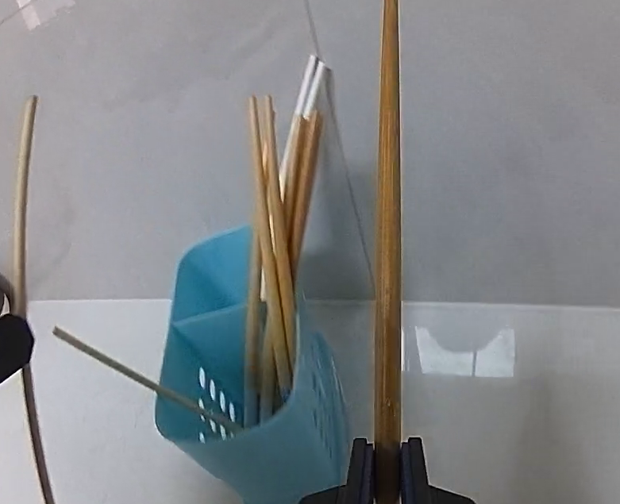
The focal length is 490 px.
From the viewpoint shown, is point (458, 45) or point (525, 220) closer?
point (458, 45)

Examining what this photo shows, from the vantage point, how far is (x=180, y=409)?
25.1 cm

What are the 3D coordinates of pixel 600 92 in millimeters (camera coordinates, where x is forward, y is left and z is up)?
(240, -163, 101)

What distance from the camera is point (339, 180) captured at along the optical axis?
1.124 feet

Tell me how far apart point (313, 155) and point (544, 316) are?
0.233m

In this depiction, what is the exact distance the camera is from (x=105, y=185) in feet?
1.341

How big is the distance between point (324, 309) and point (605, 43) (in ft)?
1.010

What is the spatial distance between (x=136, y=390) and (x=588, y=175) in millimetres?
409

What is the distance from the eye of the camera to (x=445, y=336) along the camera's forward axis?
1.219ft

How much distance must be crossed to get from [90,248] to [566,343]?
1.495 feet

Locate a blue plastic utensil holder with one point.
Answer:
(252, 406)

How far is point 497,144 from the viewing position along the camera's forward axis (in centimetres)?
28.7

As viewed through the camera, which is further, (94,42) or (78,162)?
(78,162)

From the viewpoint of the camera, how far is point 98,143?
377 millimetres

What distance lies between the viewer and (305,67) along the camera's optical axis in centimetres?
29.2

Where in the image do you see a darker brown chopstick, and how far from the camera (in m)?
(389, 176), 0.136 m

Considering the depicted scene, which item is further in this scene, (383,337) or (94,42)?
(94,42)

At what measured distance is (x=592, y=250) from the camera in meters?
0.313

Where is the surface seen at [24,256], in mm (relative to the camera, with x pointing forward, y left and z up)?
(514, 342, 9)
